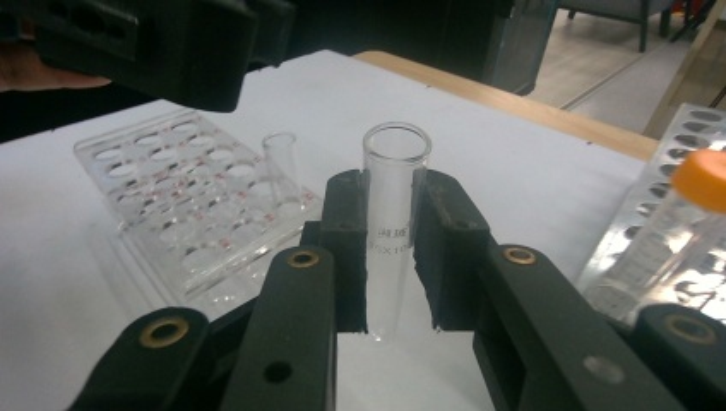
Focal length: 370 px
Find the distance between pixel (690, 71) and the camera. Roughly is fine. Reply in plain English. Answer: Maybe 1177 mm.
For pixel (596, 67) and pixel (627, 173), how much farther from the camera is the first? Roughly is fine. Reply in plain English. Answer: I'd say 2166 mm.
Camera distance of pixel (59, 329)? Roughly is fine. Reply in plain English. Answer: 211 mm from the camera.
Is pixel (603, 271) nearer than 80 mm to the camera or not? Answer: no
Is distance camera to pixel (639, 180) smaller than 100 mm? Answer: no
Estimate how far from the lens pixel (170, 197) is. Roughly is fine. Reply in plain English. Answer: Approximately 197 mm.
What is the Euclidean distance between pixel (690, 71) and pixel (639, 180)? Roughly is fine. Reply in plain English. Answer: Around 1387 mm.
